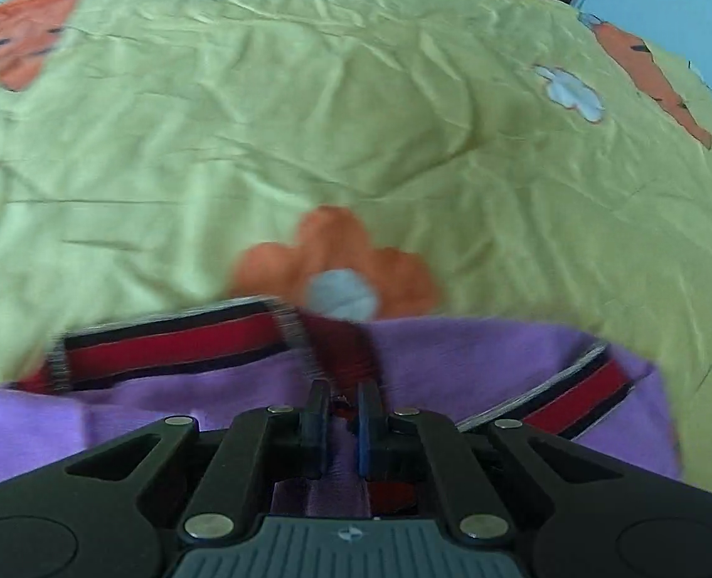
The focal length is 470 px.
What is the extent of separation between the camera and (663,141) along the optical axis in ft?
1.052

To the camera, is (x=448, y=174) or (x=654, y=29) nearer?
(x=448, y=174)

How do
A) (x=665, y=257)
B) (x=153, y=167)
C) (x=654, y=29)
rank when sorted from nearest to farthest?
(x=153, y=167) < (x=665, y=257) < (x=654, y=29)

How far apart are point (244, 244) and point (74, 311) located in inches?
3.31

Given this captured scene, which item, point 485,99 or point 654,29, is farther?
point 654,29

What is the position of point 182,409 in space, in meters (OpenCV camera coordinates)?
(-0.067, 0.047, 0.168)

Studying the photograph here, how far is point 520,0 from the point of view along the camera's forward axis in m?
0.369

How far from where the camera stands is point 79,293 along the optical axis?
0.183 metres

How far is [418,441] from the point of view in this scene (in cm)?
9.7

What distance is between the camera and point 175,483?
7.6 centimetres

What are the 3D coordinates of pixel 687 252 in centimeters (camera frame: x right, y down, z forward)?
(23.5, -2.4, 26.9)

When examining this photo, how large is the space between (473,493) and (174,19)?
0.331 m

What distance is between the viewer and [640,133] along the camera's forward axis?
1.038ft

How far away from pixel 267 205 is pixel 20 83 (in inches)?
7.83

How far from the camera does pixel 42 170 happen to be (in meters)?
0.204

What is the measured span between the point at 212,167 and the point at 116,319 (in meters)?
0.091

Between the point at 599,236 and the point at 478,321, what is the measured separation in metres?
0.112

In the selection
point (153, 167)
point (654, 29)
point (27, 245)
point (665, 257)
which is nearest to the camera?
point (27, 245)

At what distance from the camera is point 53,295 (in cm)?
18.0

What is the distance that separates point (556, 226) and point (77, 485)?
0.256 m

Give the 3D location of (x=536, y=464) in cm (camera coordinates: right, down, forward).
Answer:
(3.2, 3.2, 7.5)

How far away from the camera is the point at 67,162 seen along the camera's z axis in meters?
0.209
